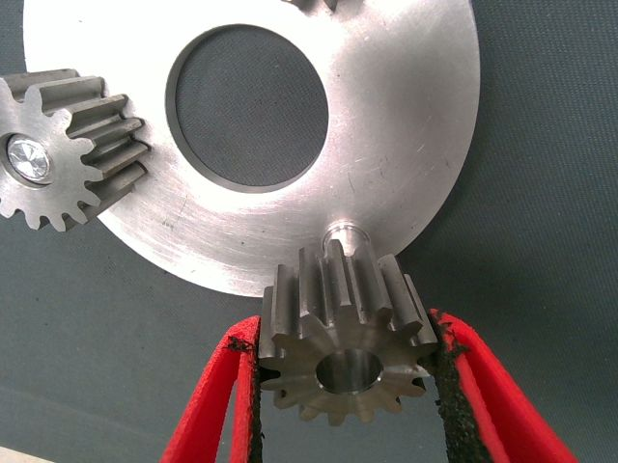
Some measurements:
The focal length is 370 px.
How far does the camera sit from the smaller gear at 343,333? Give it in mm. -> About 79 mm from the camera.
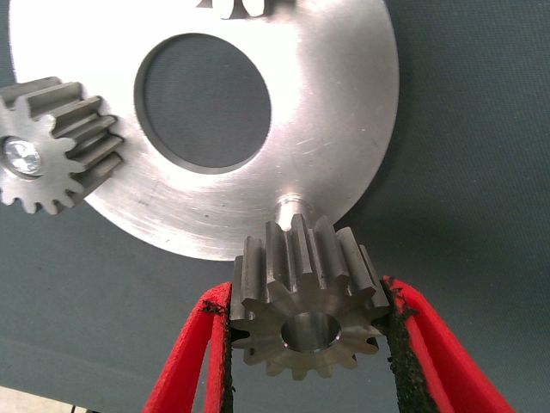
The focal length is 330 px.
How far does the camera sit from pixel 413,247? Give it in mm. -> About 153 mm from the camera.
